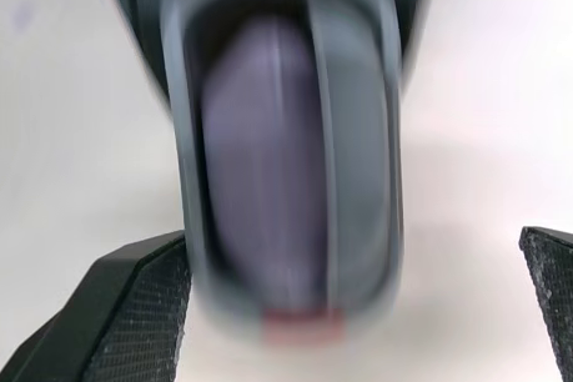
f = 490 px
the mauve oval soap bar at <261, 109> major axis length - 0.05m
